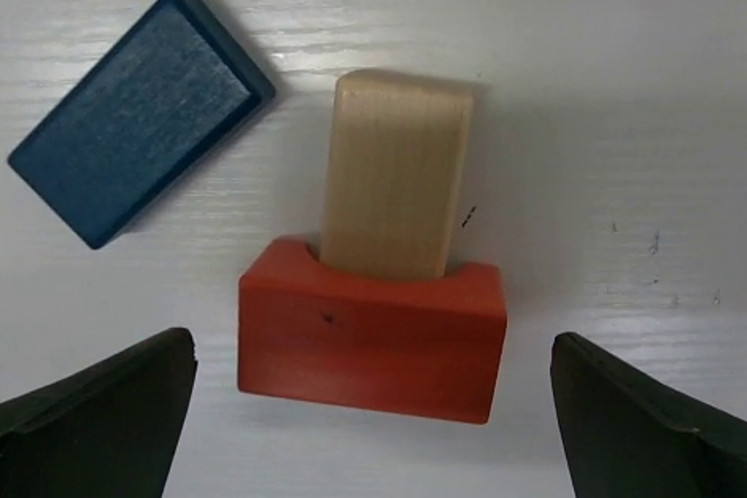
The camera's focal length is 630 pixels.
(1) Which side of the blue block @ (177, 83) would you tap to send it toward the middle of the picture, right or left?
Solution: left
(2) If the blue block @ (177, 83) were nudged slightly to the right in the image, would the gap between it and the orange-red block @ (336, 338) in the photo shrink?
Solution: yes
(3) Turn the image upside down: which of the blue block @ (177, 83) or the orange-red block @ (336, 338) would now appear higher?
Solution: the orange-red block
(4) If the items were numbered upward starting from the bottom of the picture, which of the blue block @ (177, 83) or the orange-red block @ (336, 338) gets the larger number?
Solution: the blue block
